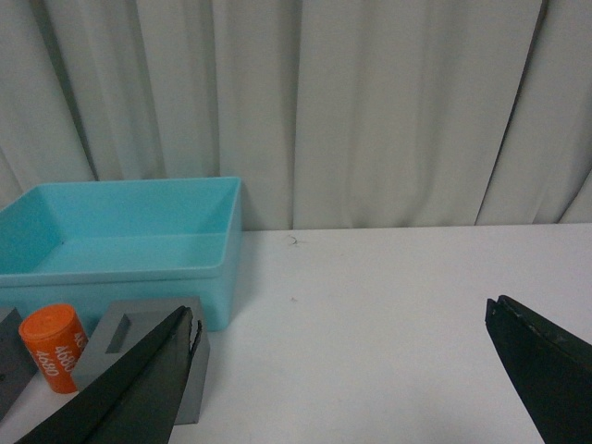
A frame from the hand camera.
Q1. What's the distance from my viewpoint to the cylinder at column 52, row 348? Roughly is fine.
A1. 13in

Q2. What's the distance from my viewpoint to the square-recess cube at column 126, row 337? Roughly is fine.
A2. 14in

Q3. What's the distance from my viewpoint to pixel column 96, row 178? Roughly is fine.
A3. 23in

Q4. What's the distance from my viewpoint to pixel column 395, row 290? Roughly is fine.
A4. 20in

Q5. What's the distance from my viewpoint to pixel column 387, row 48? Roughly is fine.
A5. 19in

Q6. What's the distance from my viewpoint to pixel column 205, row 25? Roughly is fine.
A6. 18in

